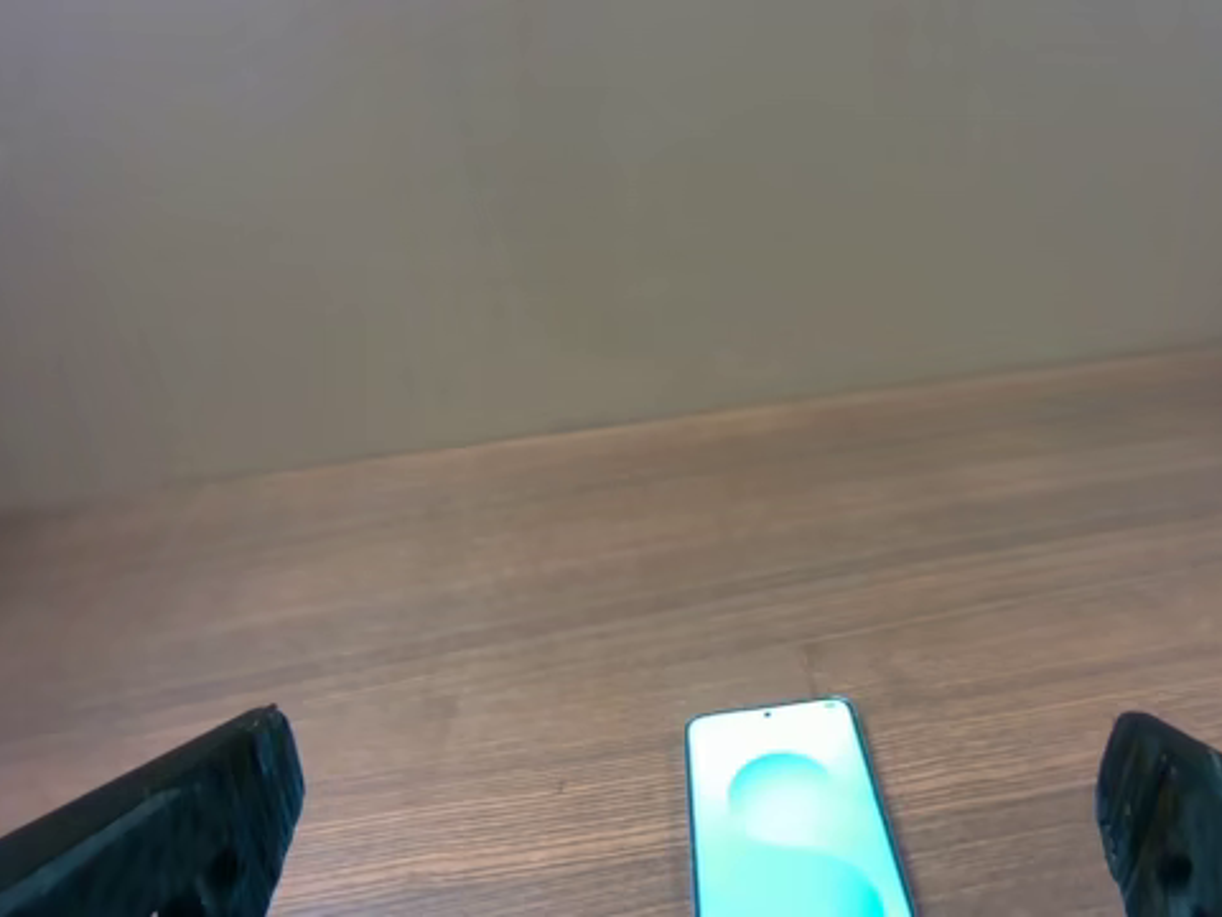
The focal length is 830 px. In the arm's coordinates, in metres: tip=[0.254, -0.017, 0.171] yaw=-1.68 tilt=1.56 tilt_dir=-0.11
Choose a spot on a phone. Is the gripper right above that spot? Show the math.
Phone: at (787, 816)
Where the gripper would land: below the image
Offset right in the image ≈ 0.012 m
Offset up in the image ≈ 0.137 m
Image right, in the arm's axes = (cos(yaw), sin(yaw)) = (cos(-1.68), sin(-1.68)) = (-0.109, -0.994)
Image up, in the arm's axes = (-sin(yaw), cos(yaw)) = (0.994, -0.109)
Move = offset right × image right + offset up × image up = 0.012 × (-0.109, -0.994) + 0.137 × (0.994, -0.109) = (0.135, -0.027) m
Goal = tip + move = (0.254, -0.017) + (0.135, -0.027) = (0.389, -0.044) m
Length of the move = √(0.135² + (-0.027)²) = 0.138 m
Lined up (within 0.02 m)? 0.138 ≥ 0.02, so no
